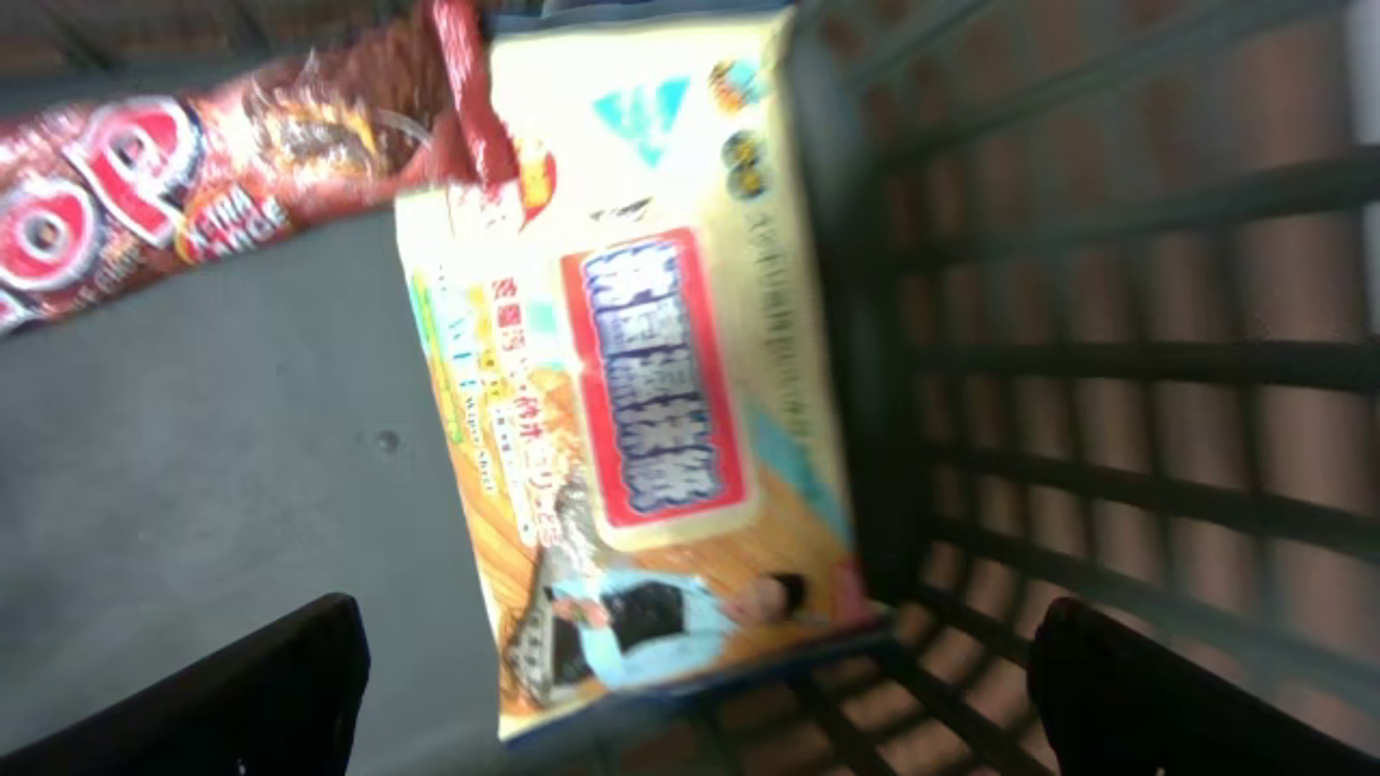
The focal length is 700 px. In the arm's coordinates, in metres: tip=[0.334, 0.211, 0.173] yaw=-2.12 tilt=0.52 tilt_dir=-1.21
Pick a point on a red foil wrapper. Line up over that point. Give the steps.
Red foil wrapper: at (156, 184)
Going straight down, the gripper lands at: (551, 476)
Offset right in the picture ~ -0.106 m
Offset up in the picture ~ 0.084 m
Picture right, in the arm's axes = (cos(yaw), sin(yaw)) = (cos(-2.12), sin(-2.12)) = (-0.522, -0.853)
Picture up, in the arm's axes = (-sin(yaw), cos(yaw)) = (0.853, -0.522)
Move = offset right * picture right + offset up * picture up = -0.106 * (-0.522, -0.853) + 0.084 * (0.853, -0.522) = (0.127, 0.047) m
New position = tip + move = (0.334, 0.211) + (0.127, 0.047) = (0.461, 0.258) m
Length of the move = sqrt(0.127**2 + 0.047**2) = 0.135 m
Lined up to begin with (within 0.02 m)? 0.135 >= 0.02, so no
